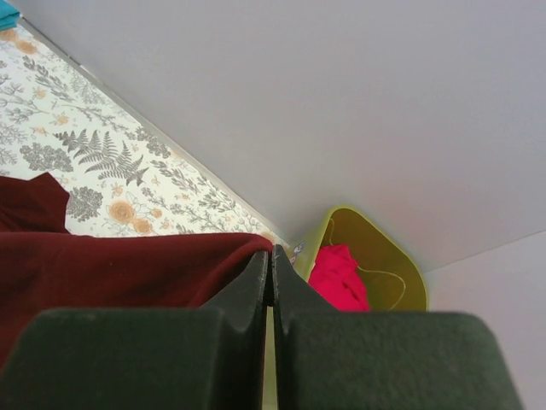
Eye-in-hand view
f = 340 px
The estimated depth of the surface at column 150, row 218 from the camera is 0.582 m.
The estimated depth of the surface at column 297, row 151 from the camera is 0.625 m.
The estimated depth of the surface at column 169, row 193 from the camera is 0.627 m.
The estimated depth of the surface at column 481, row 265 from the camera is 0.613 m.
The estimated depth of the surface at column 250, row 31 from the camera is 0.516 m.
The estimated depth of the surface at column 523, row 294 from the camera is 0.519 m.
